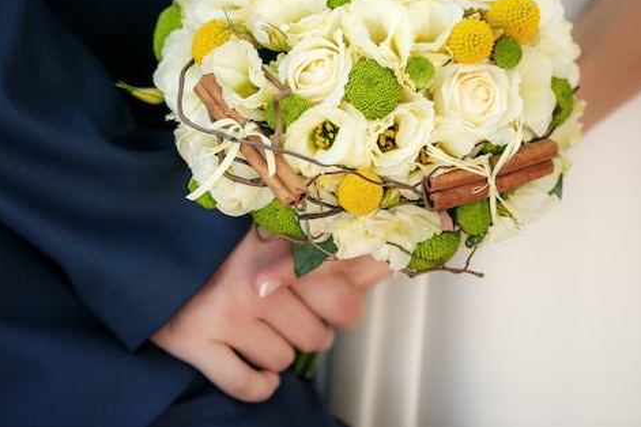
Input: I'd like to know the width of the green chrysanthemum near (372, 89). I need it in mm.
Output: Best guess: 31 mm.
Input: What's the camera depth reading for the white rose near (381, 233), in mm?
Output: Approximately 677 mm.
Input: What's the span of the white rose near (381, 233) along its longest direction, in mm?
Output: Looks like 70 mm.
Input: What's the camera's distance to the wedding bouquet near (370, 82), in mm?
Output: Roughly 629 mm.
